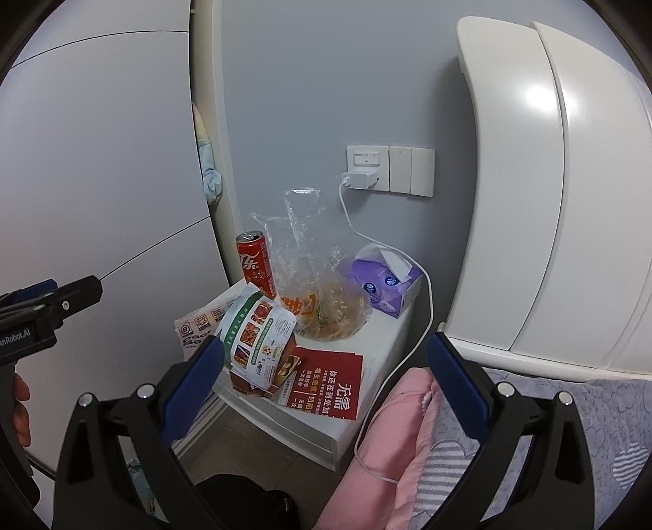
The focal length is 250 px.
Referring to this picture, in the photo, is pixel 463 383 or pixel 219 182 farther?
pixel 219 182

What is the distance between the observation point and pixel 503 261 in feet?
0.815

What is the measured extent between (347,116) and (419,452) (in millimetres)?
555

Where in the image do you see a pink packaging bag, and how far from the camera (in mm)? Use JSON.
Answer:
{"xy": [200, 322], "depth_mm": 457}

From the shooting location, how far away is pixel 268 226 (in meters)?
0.397

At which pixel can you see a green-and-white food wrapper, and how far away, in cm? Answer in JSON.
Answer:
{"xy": [259, 330], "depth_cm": 38.1}

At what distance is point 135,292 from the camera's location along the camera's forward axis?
0.466 m

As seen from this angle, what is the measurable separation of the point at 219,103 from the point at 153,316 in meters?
0.573

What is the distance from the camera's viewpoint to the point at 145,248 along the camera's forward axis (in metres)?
0.476

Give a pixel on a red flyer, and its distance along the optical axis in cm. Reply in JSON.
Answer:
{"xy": [329, 383], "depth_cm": 33.4}

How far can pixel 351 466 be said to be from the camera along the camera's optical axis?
279mm

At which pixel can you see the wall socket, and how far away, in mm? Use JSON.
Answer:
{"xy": [365, 164], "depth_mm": 439}

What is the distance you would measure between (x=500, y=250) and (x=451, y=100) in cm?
27.1

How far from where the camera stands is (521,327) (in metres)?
0.269

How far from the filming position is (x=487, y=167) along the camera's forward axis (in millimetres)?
217

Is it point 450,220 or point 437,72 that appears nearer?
point 437,72

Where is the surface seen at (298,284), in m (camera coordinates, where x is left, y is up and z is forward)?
(0.039, -0.022, 0.385)

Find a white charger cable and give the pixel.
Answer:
(430, 307)

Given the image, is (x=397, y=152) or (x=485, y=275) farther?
(x=397, y=152)

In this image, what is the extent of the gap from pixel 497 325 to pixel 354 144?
0.404 metres

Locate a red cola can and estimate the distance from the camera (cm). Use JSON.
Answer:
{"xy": [256, 264], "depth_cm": 45.1}

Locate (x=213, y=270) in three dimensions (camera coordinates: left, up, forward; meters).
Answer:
(0.322, -0.003, 0.687)

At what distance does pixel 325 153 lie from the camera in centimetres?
47.5
